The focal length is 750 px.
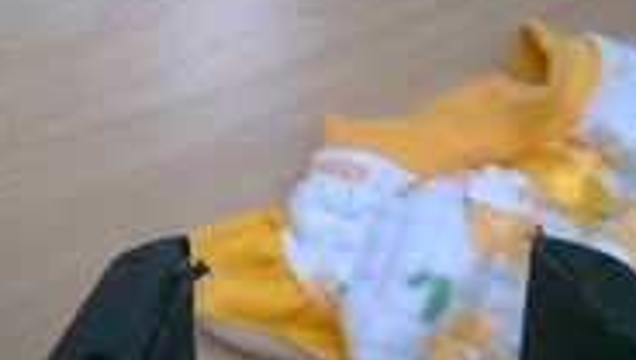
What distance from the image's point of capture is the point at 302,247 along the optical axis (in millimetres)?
227

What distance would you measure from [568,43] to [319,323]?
0.148 m

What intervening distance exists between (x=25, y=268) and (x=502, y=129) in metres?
0.165

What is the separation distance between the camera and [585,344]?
0.084 m

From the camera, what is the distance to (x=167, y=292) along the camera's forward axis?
89 millimetres

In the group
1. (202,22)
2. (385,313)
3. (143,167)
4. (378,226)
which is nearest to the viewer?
(385,313)

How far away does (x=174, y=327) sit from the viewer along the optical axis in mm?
88

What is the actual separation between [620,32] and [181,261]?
0.297 metres

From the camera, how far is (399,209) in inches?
9.30

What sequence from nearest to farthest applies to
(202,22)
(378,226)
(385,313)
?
(385,313) < (378,226) < (202,22)

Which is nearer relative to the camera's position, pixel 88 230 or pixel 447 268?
pixel 447 268

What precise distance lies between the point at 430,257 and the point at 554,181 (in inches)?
2.32

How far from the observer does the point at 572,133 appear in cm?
26.4

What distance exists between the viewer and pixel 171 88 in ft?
0.963

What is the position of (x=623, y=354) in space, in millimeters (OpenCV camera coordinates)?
(31, 18, 76)

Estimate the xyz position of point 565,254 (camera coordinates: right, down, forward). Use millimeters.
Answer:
(31, 9, 95)

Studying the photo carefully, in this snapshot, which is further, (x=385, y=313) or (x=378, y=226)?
(x=378, y=226)

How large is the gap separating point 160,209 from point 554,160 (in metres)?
0.134

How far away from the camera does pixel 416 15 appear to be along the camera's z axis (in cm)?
33.9

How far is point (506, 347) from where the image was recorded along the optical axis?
0.189m

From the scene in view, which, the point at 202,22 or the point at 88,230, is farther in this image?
the point at 202,22

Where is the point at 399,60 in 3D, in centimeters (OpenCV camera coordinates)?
(3.3, -4.8, 31.6)

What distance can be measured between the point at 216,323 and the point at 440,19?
0.187 m
